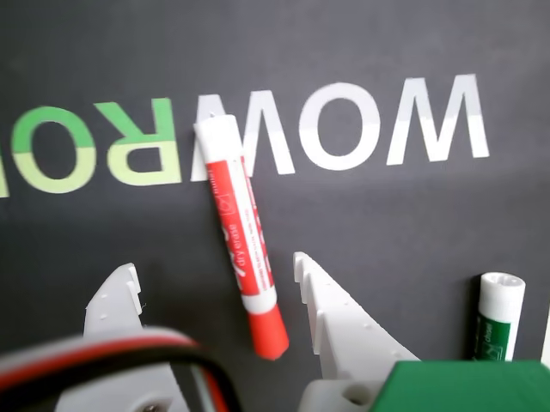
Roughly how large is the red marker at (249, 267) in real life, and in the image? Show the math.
True span ≈ 12.6 cm
Edges: (213, 115), (271, 358)
Span in the image = sqrt((271 - 213)^2 + (358 - 115)^2) = 250 px
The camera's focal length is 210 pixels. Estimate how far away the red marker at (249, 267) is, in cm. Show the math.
Depth = focal length * true span / span in the image = 210 * 12.6 / 250 = 10.6 cm
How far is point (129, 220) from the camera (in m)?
0.113
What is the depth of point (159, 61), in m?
0.103
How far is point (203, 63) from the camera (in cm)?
10.3
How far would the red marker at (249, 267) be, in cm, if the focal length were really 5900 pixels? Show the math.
Depth = focal length * true span / span in the image = 5900 * 12.6 / 250 = 297.4 cm
